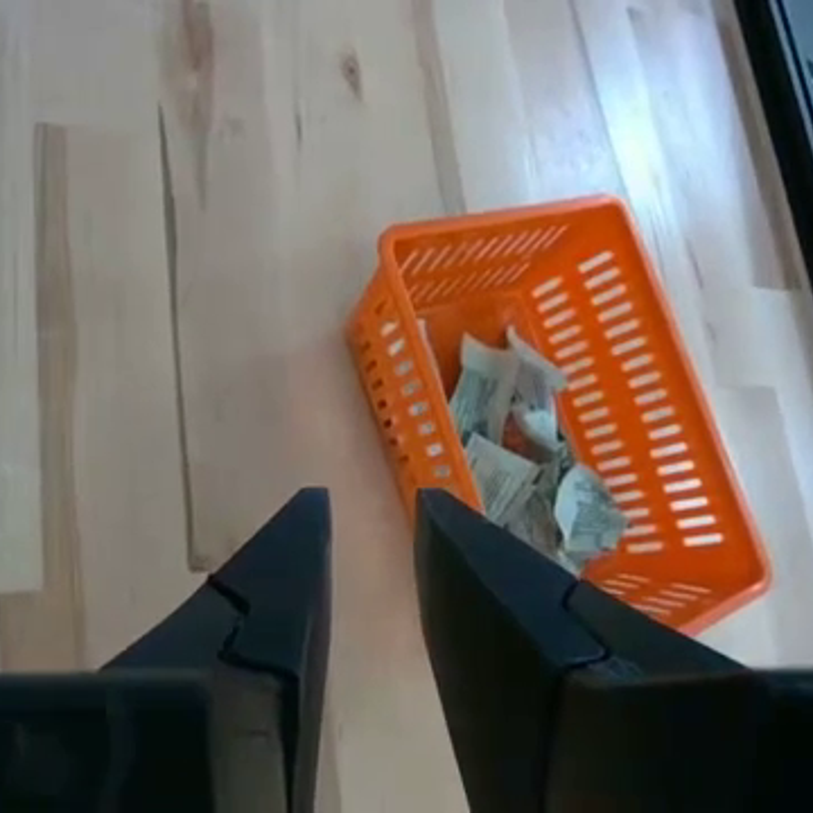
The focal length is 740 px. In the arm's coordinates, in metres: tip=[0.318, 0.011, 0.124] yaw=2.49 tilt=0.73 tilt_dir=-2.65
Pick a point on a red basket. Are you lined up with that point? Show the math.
Red basket: at (504, 231)
Going straight down, the gripper lands at: (199, 580)
Offset right in the image ~ 0.091 m
Offset up in the image ~ 0.116 m
Image right, in the arm's axes = (cos(yaw), sin(yaw)) = (cos(2.49), sin(2.49)) = (-0.795, 0.606)
Image up, in the arm's axes = (-sin(yaw), cos(yaw)) = (-0.606, -0.795)
Move = offset right * image right + offset up * image up = 0.091 * (-0.795, 0.606) + 0.116 * (-0.606, -0.795) = (-0.143, -0.037) m
Target = tip + move = (0.318, 0.011) + (-0.143, -0.037) = (0.175, -0.026) m
Distance to move = sqrt((-0.143)**2 + (-0.037)**2) = 0.148 m
Lined up (within 0.02 m)? 0.148 >= 0.02, so no
